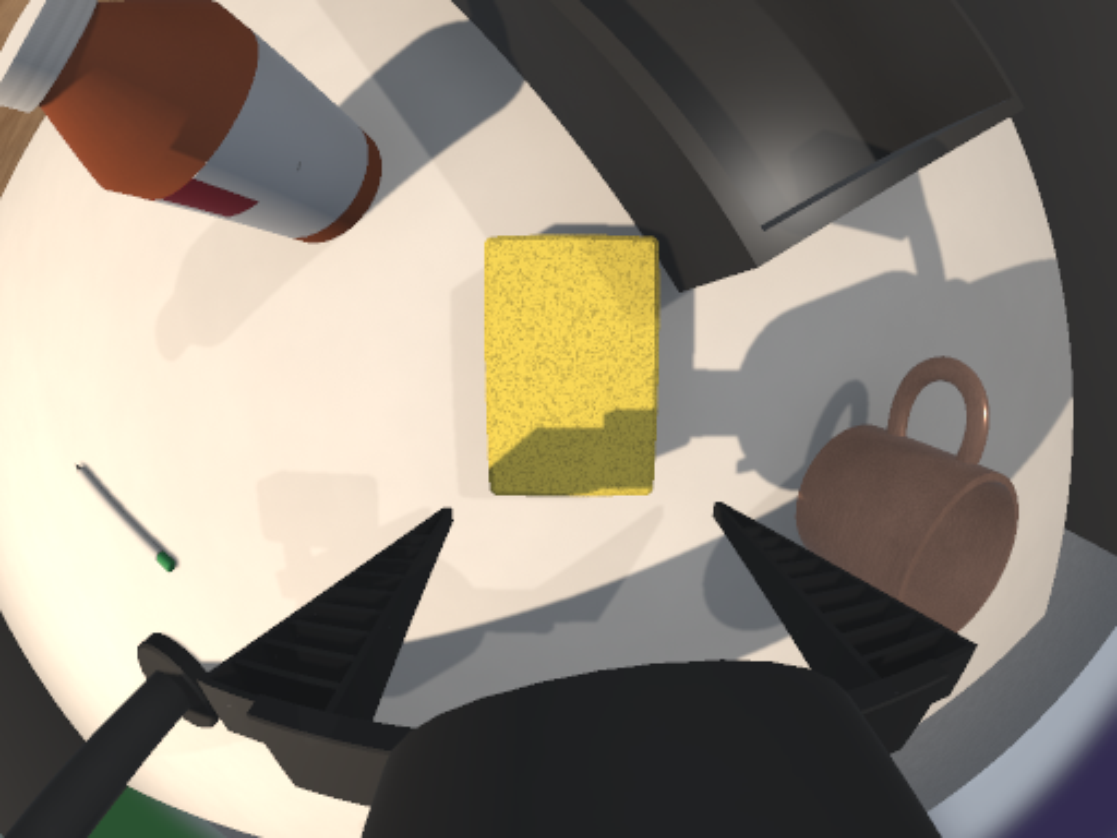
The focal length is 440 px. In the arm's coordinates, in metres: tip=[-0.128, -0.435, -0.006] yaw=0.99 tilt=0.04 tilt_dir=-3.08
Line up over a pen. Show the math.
Pen: pixel (125, 520)
Spot straight below the gripper: (582, 486)
Offset right in the image ~ -0.303 m
Offset up in the image ~ -0.039 m
Image right, in the arm's axes = (cos(yaw), sin(yaw)) = (cos(0.99), sin(0.99)) = (0.549, 0.836)
Image up, in the arm's axes = (-sin(yaw), cos(yaw)) = (-0.836, 0.549)
Move = offset right * image right + offset up * image up = -0.303 * (0.549, 0.836) + (-0.039) * (-0.836, 0.549) = (-0.134, -0.275) m
Target = tip + move = (-0.128, -0.435) + (-0.134, -0.275) = (-0.262, -0.710) m
Length of the move = sqrt((-0.134)**2 + (-0.275)**2) = 0.306 m
Already lined up (within 0.02 m)? 0.306 >= 0.02, so no
